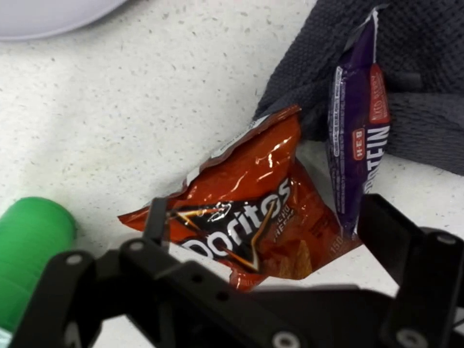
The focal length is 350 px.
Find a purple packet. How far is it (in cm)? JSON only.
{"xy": [356, 111], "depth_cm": 19.6}
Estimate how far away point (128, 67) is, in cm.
22.6
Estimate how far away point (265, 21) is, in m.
0.207
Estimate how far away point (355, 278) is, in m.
0.337
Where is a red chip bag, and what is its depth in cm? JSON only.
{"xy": [253, 203], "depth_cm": 20.7}
